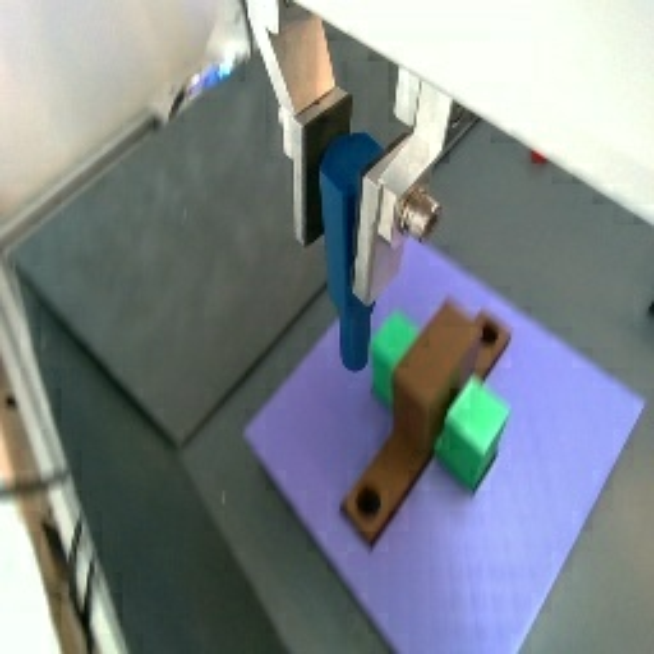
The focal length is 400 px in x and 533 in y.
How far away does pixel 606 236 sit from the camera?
443 mm

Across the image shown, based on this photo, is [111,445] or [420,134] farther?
[111,445]

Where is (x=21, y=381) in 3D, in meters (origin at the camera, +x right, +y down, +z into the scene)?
(-0.377, 0.050, 0.501)

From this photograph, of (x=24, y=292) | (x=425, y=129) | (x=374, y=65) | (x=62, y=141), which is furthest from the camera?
(x=62, y=141)

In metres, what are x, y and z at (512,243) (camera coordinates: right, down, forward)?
(0.224, -0.075, 0.462)

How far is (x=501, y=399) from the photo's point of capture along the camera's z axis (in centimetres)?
32.6

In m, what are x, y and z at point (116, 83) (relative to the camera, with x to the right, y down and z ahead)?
(-0.397, -0.362, 0.774)

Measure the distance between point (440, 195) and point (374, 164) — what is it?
1.420ft

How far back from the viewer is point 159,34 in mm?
788

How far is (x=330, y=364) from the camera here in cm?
37.0

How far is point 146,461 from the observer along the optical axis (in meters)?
0.35

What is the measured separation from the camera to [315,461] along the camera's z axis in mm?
332

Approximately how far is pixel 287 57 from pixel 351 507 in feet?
0.81

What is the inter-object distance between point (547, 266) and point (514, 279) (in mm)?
39

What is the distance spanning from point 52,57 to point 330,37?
54.2cm

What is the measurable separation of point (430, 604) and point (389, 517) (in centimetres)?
5.0

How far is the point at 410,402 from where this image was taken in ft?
0.88

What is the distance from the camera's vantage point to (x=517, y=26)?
0.200 feet

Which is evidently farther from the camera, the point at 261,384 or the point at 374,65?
the point at 374,65

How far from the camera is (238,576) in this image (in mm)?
343

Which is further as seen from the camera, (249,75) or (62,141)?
(62,141)

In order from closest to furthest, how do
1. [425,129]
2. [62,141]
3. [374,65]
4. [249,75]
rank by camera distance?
[425,129], [249,75], [374,65], [62,141]

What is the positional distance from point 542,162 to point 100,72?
0.77 m
